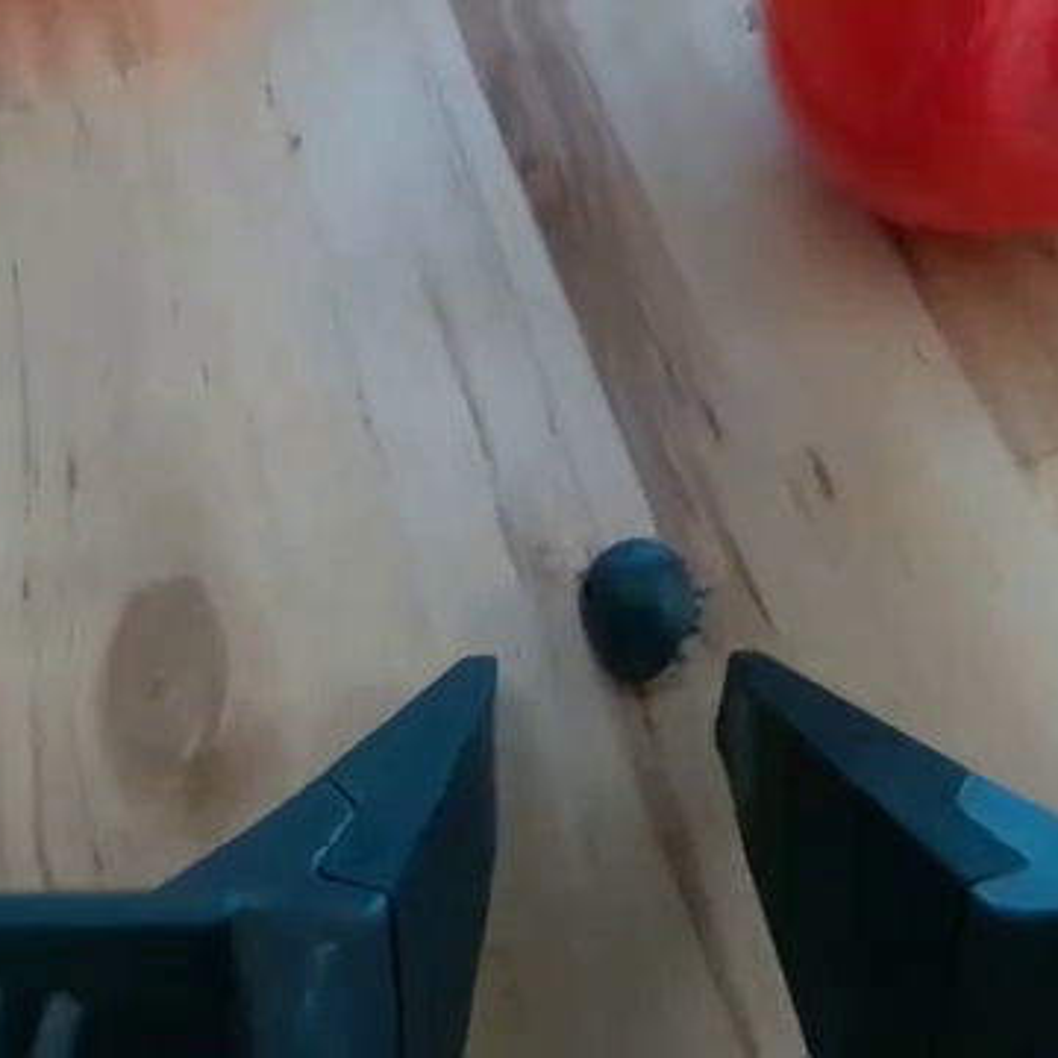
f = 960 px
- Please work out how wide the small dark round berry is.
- 0.014 meters
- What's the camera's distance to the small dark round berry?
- 0.113 meters
